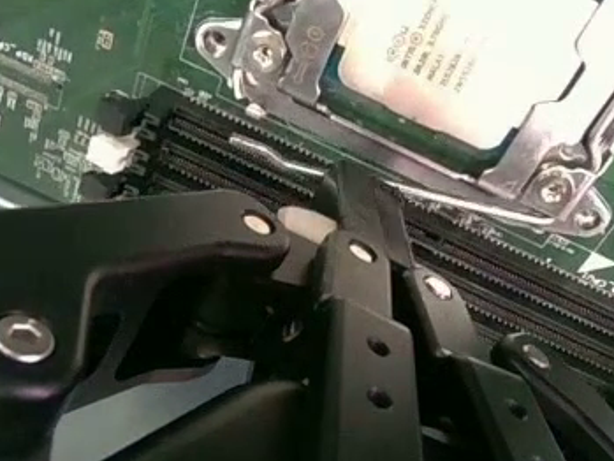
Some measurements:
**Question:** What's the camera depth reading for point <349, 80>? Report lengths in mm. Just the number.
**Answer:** 150

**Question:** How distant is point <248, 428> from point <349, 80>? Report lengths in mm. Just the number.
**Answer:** 90

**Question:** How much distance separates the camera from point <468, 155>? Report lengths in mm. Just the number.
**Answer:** 156

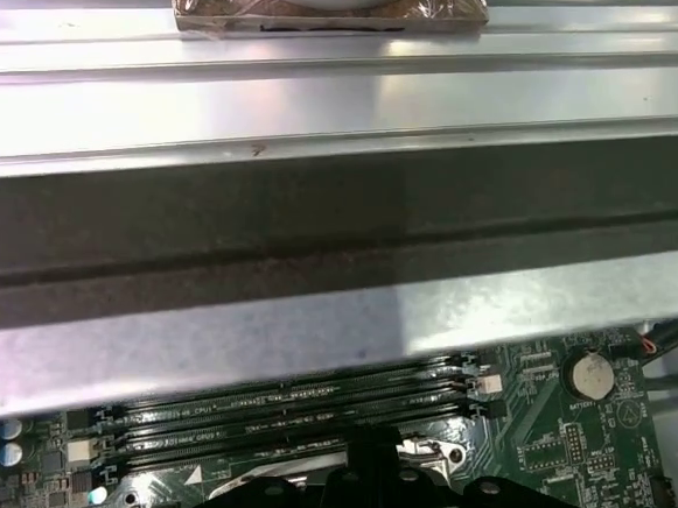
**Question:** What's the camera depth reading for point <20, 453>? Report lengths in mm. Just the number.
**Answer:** 158

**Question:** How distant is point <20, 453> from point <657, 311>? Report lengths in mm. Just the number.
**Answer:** 193

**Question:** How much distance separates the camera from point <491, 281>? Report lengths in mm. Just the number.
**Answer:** 43

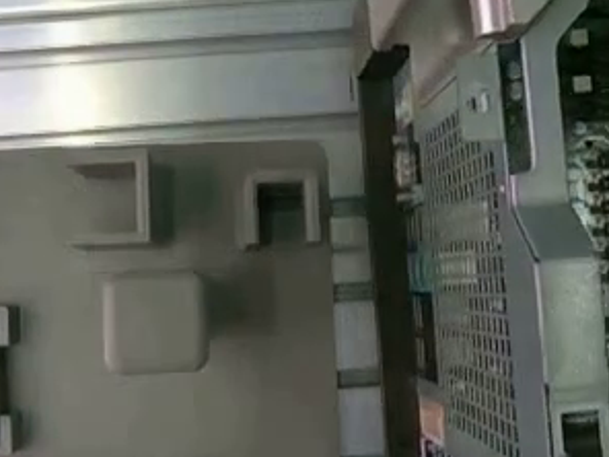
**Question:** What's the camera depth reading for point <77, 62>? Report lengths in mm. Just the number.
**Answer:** 375

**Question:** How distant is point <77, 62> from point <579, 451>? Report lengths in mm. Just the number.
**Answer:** 275

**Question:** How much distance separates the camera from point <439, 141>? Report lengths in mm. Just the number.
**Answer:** 302

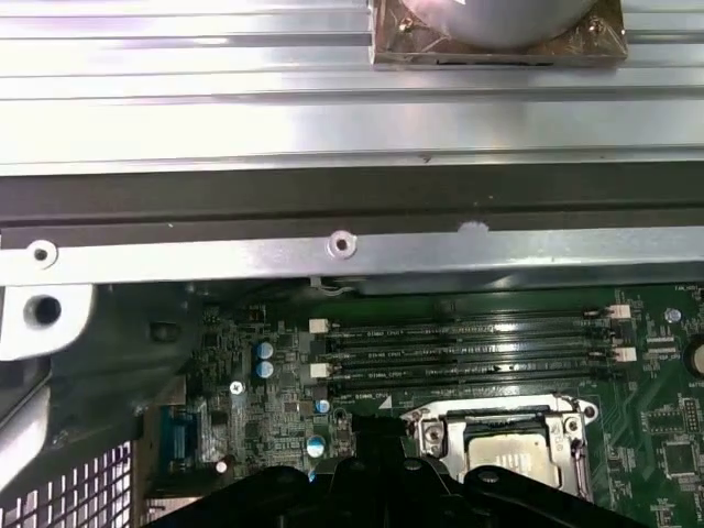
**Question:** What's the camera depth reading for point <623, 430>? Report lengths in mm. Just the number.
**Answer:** 222

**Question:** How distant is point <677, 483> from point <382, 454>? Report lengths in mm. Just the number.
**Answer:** 193

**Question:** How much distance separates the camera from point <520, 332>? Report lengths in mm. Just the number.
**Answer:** 224

